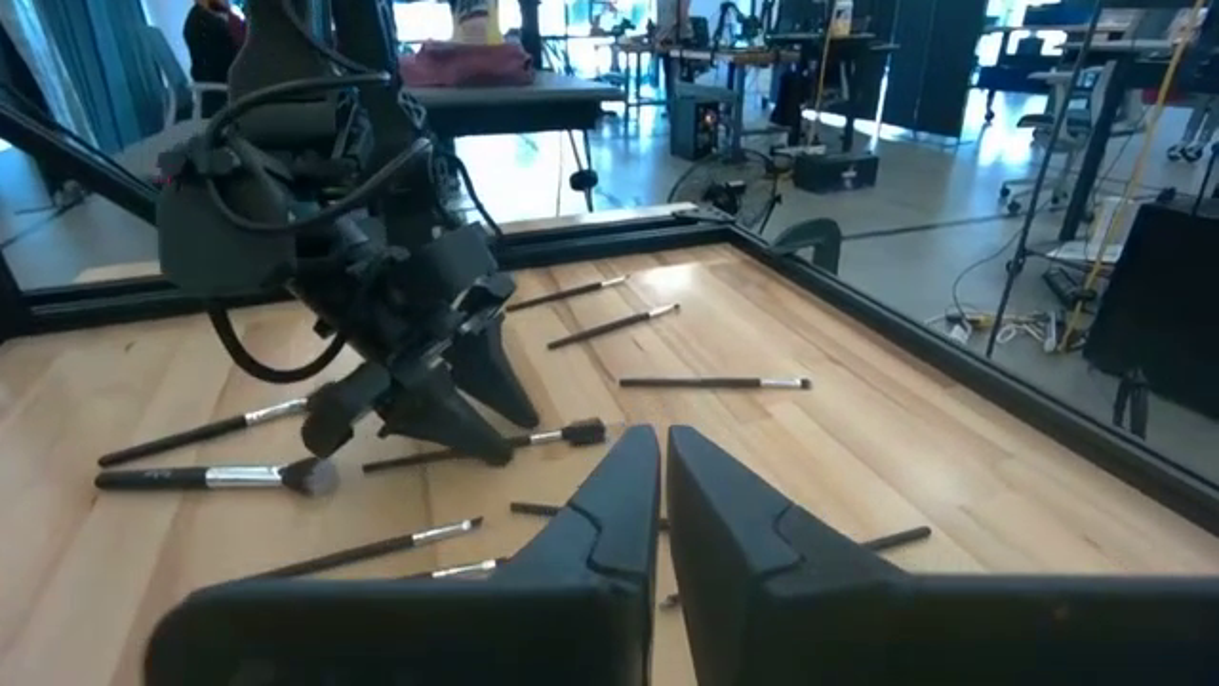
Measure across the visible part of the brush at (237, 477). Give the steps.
Physical size ≈ 14.4 cm
Edge pixels: (96, 477), (338, 477)
Apparent size = 338 - 96 = 242 px
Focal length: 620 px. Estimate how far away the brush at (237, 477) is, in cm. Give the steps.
Depth = focal length × physical size / apparent size = 620 × 14.4 / 242 = 36.9 cm
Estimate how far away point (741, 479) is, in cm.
8.3
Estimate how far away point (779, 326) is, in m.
0.546
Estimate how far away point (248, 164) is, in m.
0.292
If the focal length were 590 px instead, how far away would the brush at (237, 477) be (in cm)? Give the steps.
Depth = focal length × physical size / apparent size = 590 × 14.4 / 242 = 35.1 cm
